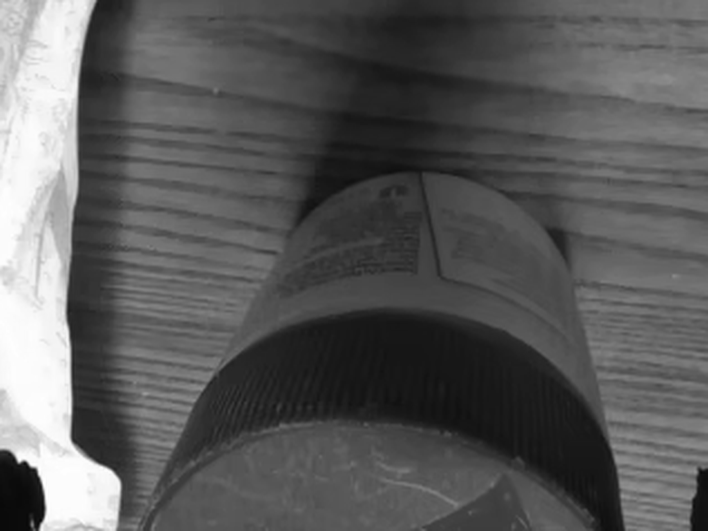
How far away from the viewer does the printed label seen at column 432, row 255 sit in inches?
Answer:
4.5 inches.
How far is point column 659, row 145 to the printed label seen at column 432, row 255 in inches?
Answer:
2.5 inches.
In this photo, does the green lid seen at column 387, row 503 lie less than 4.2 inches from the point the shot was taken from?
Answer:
Yes.
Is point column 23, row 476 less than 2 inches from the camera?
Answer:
No.
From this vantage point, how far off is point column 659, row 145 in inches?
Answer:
5.7 inches.
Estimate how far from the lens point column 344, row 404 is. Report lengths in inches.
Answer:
3.3 inches.
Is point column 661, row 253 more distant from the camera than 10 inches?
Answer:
No.
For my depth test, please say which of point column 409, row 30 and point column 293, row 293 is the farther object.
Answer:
Point column 409, row 30.
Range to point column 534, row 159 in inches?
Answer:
5.9 inches.
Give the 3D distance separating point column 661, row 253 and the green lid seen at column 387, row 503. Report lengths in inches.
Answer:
3.9 inches.
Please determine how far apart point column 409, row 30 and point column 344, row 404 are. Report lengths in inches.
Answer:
3.4 inches.
